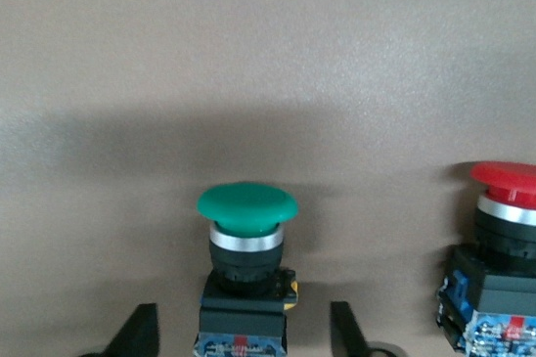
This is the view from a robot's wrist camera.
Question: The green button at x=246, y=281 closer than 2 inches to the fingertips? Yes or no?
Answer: Yes

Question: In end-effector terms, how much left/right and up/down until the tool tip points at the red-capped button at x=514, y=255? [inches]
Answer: Right: 4.0 inches and up: 1.3 inches

